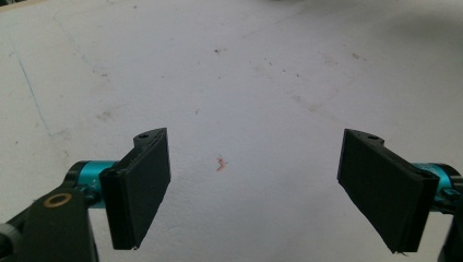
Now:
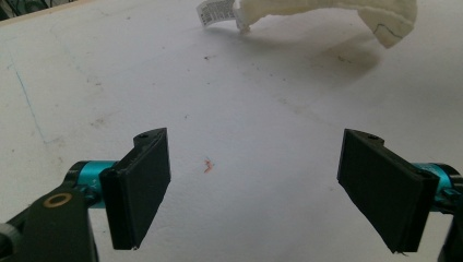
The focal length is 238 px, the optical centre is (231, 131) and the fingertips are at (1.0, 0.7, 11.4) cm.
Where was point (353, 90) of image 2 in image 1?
[369, 88]
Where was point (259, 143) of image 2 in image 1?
[273, 141]
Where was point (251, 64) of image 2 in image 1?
[264, 59]
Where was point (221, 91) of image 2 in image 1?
[232, 86]
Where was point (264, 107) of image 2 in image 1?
[278, 104]
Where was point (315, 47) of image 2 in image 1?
[329, 42]
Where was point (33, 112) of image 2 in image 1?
[37, 103]
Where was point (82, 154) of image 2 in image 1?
[89, 148]
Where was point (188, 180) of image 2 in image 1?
[200, 179]
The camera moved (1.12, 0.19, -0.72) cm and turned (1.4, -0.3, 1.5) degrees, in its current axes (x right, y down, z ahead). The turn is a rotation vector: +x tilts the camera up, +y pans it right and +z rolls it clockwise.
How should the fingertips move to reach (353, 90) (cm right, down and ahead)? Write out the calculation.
In image 1: (369, 88)
Lens distortion: small
With the camera's turn undone = (369, 88) rotated by (-1.4, 0.3, -1.5) degrees = (369, 90)
Disparity in x = 369 - 353 = 16 px
Pixels from centre = 369 - 231 = 138 px
Depth = (focal length * move right - pixels from centre * move ahead) / disparity = (238 * 1.12 - 138 * (-0.72)) / 16 = (266.56 - (-99.36)) / 16 = 365.92 / 16 = 22.9 cm
Right of the camera = (x - centre x) * depth / focal length = (353 - 231) * 22.9 / 238 = 11.7 cm
Down from the camera = (y - centre y) * depth / focal length = (90 - 131) * 22.9 / 238 = -3.9 cm
Offset = (right, down, depth) - fingertips = (11.7, -3.9, 22.9) - (1.0, 0.7, 11.4) = (10.7, -4.6, 11.5) cm
Between the fingers? no
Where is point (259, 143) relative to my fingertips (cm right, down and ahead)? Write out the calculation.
In image 1: (273, 141)
Lens distortion: small
With the camera's turn undone = (273, 141) rotated by (-1.4, 0.3, -1.5) degrees = (275, 146)
Disparity in x = 275 - 259 = 16 px
Pixels from centre = 275 - 231 = 44 px
Depth = (focal length * move right - pixels from centre * move ahead) / disparity = (238 * 1.12 - 44 * (-0.72)) / 16 = (266.56 - (-31.68)) / 16 = 298.24 / 16 = 18.6 cm
Right of the camera = (x - centre x) * depth / focal length = (259 - 231) * 18.6 / 238 = 2.2 cm
Down from the camera = (y - centre y) * depth / focal length = (143 - 131) * 18.6 / 238 = 0.9 cm
Offset = (right, down, depth) - fingertips = (2.2, 0.9, 18.6) - (1.0, 0.7, 11.4) = (1.2, 0.2, 7.2) cm
Between the fingers? no
